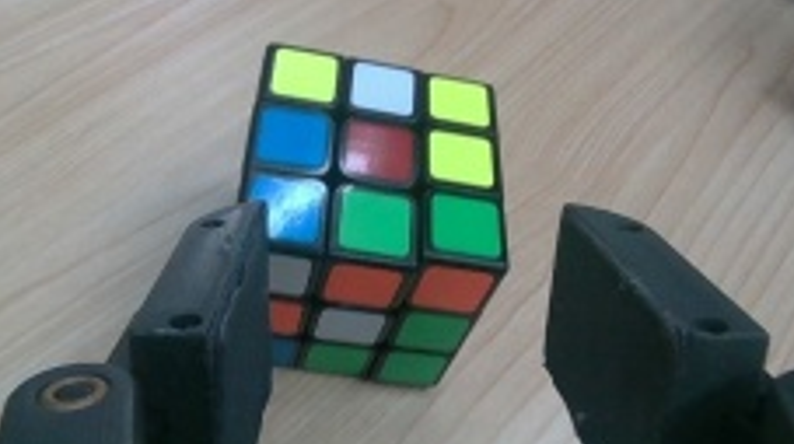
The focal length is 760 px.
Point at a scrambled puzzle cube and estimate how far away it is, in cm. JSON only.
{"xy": [372, 152], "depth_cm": 16.3}
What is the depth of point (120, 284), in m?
0.20
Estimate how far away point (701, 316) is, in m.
0.08
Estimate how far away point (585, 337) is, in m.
0.10
